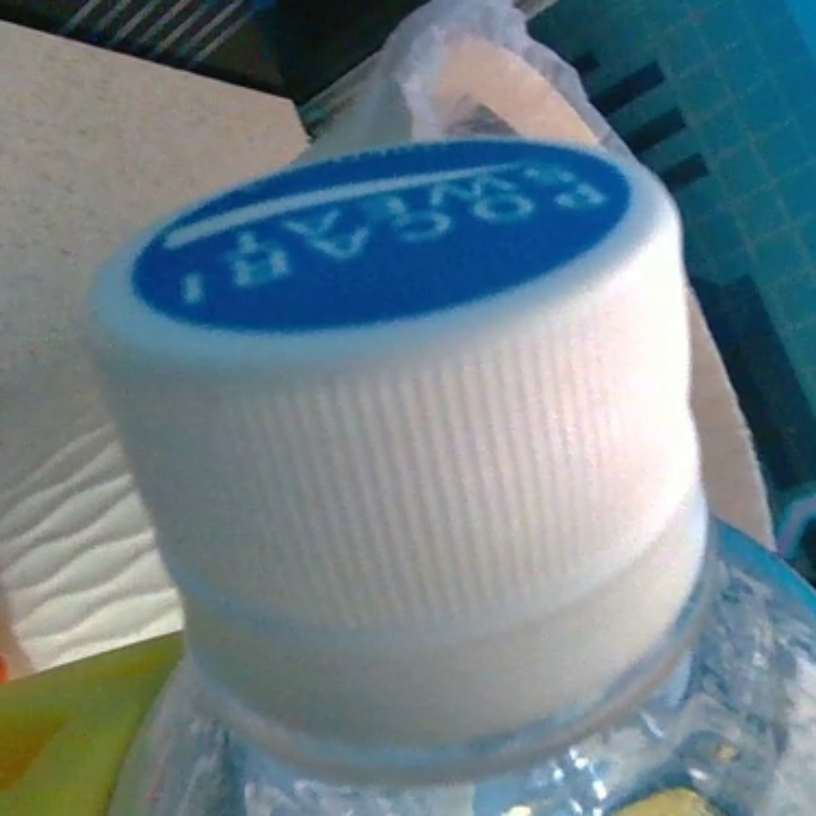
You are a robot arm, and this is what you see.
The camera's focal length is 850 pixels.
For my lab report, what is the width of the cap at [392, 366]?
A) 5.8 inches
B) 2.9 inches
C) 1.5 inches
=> C) 1.5 inches
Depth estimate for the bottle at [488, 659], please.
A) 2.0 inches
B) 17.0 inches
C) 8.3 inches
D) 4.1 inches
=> A) 2.0 inches
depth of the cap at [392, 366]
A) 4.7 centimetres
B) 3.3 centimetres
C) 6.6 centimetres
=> A) 4.7 centimetres
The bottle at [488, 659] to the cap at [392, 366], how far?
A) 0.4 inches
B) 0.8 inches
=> B) 0.8 inches
